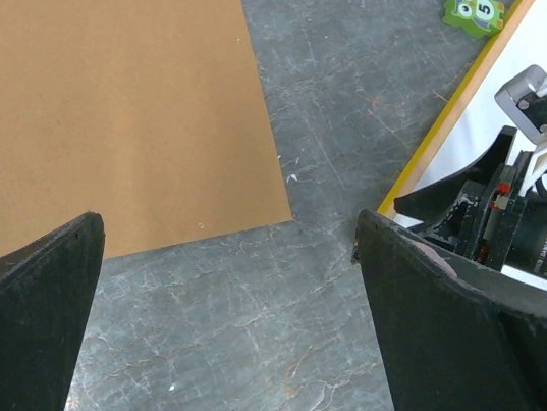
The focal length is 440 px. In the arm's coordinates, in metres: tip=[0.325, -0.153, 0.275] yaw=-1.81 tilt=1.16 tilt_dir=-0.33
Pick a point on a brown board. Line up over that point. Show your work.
Brown board: at (28, 89)
Where the gripper would land: (171, 263)
Offset right in the picture: about -0.137 m
Offset up in the picture: about 0.153 m
Picture right, in the arm's axes = (cos(yaw), sin(yaw)) = (cos(-1.81), sin(-1.81)) = (-0.237, -0.972)
Picture up, in the arm's axes = (-sin(yaw), cos(yaw)) = (0.972, -0.237)
Move = offset right * picture right + offset up * picture up = -0.137 * (-0.237, -0.972) + 0.153 * (0.972, -0.237) = (0.181, 0.097) m
New position = tip + move = (0.325, -0.153) + (0.181, 0.097) = (0.506, -0.056) m
Length of the move = sqrt(0.181^2 + 0.097^2) = 0.205 m
Already lined up (within 0.02 m)? 0.205 >= 0.02, so no
